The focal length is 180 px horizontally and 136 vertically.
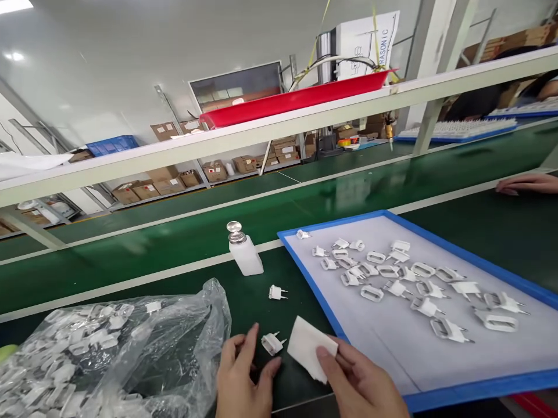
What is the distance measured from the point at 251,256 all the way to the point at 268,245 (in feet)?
0.402

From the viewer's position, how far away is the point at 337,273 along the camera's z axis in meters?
0.462

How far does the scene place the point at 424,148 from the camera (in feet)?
3.758

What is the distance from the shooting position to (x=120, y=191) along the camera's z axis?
2.758 meters

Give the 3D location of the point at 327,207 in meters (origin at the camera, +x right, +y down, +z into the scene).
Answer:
(0.496, -0.024, 2.110)

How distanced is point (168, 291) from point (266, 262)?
0.307m

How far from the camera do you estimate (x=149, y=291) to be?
0.468m

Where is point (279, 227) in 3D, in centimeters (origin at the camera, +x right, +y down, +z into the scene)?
(-0.8, 19.8, 147.6)

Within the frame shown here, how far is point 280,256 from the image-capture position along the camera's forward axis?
544 mm

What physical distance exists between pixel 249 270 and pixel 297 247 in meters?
0.166

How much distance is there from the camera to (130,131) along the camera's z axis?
2.446 meters

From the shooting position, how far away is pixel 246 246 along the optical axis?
0.421 metres

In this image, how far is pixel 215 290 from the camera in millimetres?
348

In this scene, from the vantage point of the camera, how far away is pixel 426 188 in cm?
148.7

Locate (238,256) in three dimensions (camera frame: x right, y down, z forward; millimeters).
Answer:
(-98, 152, 428)
